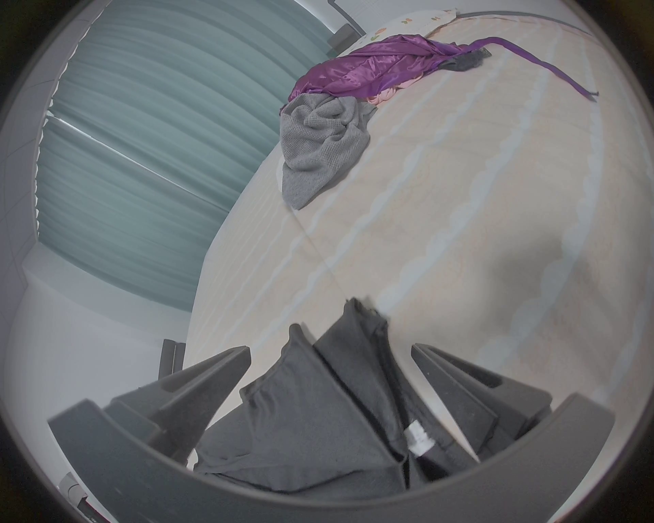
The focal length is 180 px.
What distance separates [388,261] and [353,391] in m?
0.105

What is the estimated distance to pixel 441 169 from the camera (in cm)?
13.2

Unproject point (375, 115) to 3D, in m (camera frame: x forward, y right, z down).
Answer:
(0.253, 0.087, -0.259)

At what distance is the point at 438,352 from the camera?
0.235ft

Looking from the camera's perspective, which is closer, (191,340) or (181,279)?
(191,340)

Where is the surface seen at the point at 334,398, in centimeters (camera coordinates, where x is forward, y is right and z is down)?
(12.0, 0.6, 11.0)

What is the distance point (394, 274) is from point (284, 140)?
0.841 feet

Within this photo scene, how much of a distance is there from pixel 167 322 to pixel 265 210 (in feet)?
8.630

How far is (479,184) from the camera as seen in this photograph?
104mm

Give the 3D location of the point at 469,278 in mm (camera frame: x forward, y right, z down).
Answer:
(94, 91, 11)

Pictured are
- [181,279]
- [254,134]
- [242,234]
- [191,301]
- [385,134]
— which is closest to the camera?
[385,134]

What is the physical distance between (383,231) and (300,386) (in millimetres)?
168

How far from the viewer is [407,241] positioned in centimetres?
13.5

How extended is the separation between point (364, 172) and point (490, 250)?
6.63 inches

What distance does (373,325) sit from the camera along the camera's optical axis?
0.124 metres

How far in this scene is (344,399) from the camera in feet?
0.369

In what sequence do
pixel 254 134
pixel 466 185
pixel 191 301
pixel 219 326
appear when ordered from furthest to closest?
pixel 191 301
pixel 254 134
pixel 219 326
pixel 466 185

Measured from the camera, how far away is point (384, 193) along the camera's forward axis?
0.172 meters

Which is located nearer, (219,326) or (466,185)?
(466,185)

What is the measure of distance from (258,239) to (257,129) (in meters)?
1.233

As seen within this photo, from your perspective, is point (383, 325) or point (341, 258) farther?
point (341, 258)

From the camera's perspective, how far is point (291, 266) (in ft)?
0.794

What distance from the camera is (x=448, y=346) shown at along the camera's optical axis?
0.089 metres
